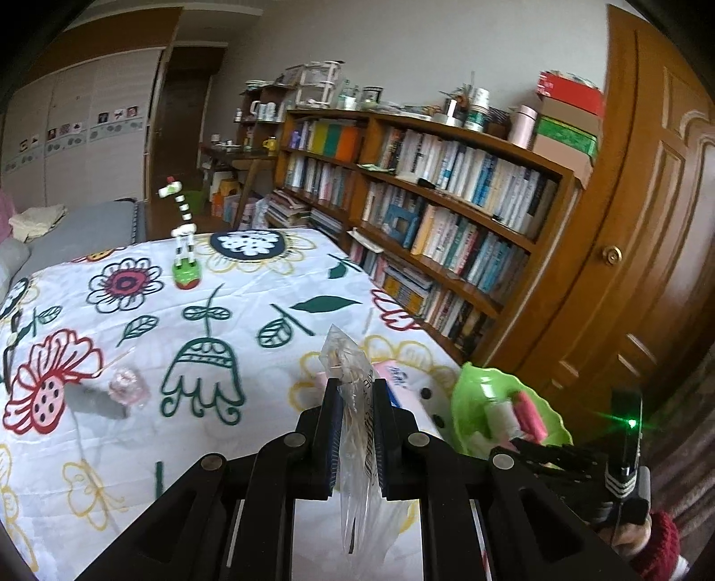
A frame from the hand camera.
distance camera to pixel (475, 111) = 2.3 ft
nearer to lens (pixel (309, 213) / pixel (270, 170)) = pixel (309, 213)
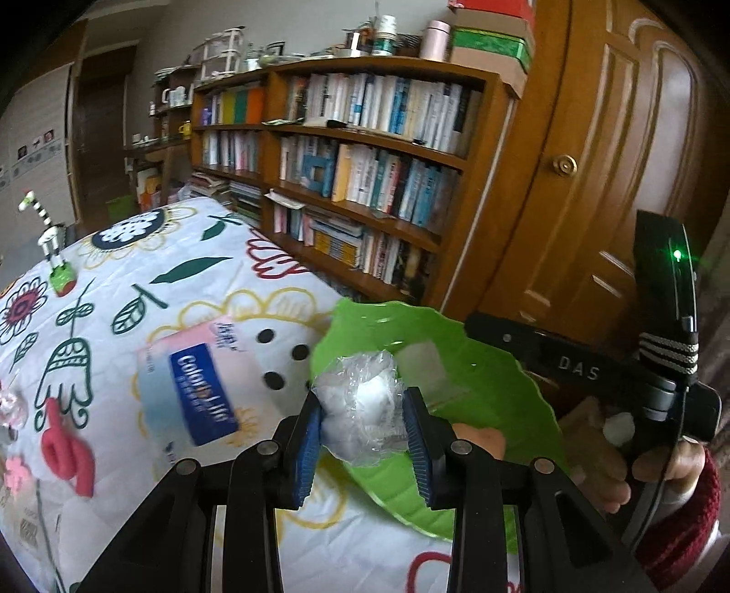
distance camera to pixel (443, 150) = 2.2 ft
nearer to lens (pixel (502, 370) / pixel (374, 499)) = pixel (374, 499)
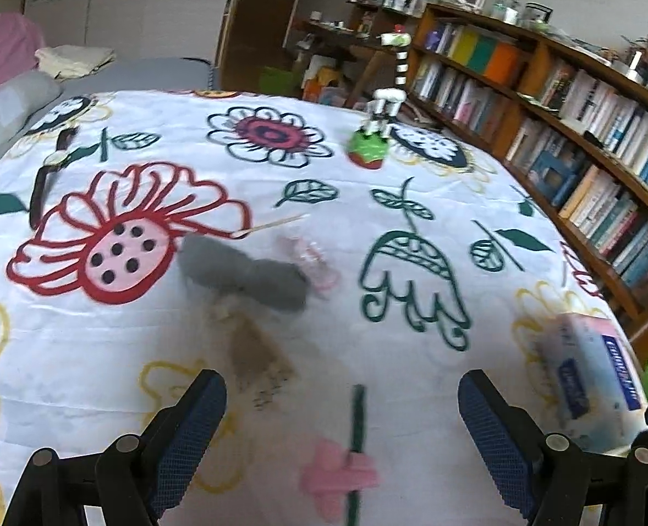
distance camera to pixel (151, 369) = 0.5 ft
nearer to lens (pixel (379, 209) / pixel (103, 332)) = pixel (103, 332)
